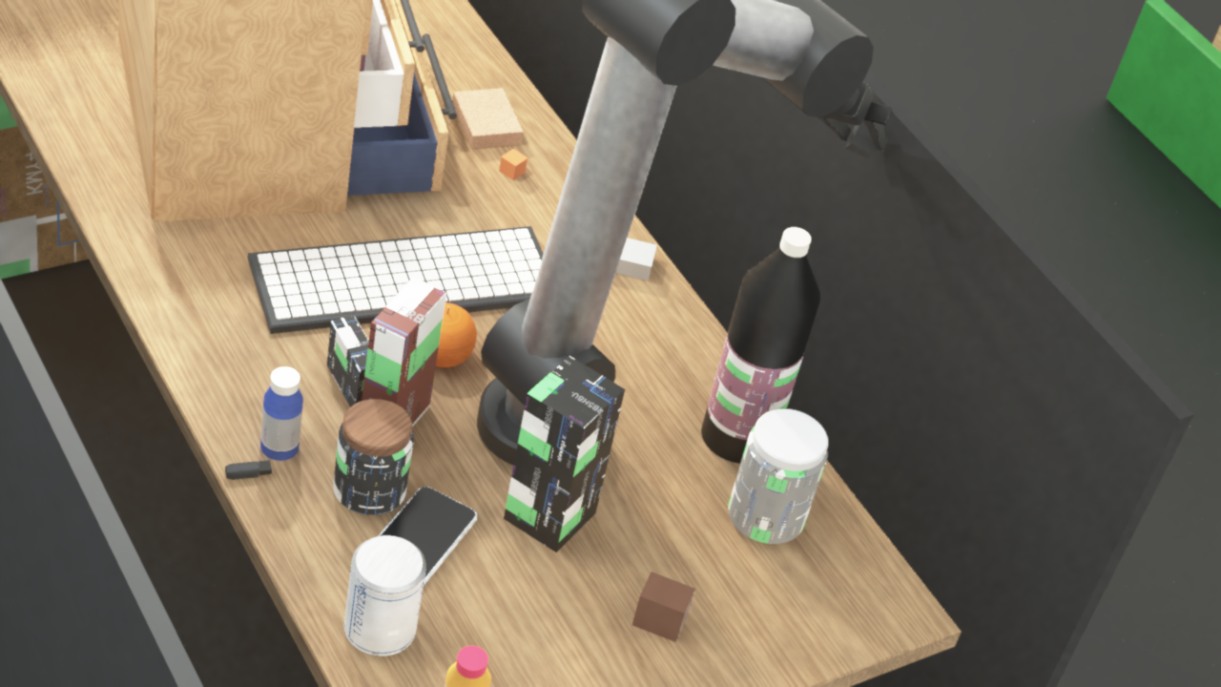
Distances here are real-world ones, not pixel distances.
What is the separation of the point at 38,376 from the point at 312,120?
558mm

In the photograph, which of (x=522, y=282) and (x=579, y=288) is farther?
(x=522, y=282)

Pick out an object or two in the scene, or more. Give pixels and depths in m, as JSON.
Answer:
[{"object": "block", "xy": [663, 607], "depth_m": 2.221}, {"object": "can", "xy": [384, 595], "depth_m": 2.102}]

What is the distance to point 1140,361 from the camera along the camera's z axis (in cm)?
227.0

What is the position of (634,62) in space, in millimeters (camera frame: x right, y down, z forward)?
(24, -273, 2075)

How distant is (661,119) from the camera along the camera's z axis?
2135 mm

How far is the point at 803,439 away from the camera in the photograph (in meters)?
2.304

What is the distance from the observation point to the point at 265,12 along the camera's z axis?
7.912 ft

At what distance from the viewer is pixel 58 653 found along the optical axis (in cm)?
231.5

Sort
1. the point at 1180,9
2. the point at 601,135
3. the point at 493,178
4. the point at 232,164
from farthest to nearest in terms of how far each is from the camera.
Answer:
the point at 1180,9 > the point at 493,178 > the point at 232,164 > the point at 601,135

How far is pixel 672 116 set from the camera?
2970 mm

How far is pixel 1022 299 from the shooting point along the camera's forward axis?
2393 millimetres

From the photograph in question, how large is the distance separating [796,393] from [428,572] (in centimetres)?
77.2

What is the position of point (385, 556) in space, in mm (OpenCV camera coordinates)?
(-224, 213, 2127)

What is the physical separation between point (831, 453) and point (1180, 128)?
178.8 centimetres

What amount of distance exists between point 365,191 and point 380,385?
42.5 centimetres

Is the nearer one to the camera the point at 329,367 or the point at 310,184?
the point at 329,367

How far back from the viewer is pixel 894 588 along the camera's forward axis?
2.354 metres
